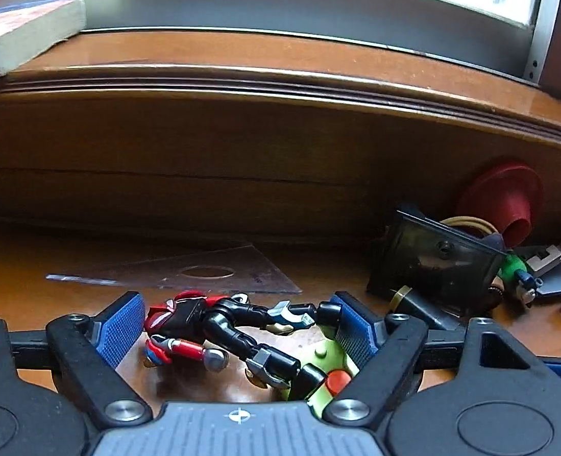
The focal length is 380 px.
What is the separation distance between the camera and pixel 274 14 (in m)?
0.267

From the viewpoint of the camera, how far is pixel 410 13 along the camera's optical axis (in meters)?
0.269

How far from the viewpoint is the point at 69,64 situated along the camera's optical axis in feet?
0.537

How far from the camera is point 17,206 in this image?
0.194 meters

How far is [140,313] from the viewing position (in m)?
0.128

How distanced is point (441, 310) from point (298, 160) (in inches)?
4.29

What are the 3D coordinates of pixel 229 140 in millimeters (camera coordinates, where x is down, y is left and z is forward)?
(-42, 24, 180)

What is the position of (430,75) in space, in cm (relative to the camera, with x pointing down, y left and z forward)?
(-9.3, -9.6, 21.3)

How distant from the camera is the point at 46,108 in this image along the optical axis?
0.521 feet

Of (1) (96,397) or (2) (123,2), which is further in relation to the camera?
(2) (123,2)

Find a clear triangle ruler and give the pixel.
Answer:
[190,272]

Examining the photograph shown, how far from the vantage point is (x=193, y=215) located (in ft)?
0.679

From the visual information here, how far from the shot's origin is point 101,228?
0.209 meters

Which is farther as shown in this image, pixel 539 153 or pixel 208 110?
pixel 539 153

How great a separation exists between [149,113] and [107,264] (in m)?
0.086

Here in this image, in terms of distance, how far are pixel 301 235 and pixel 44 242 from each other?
0.154 metres

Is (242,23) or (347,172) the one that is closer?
(347,172)

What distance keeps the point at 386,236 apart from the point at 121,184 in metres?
0.141
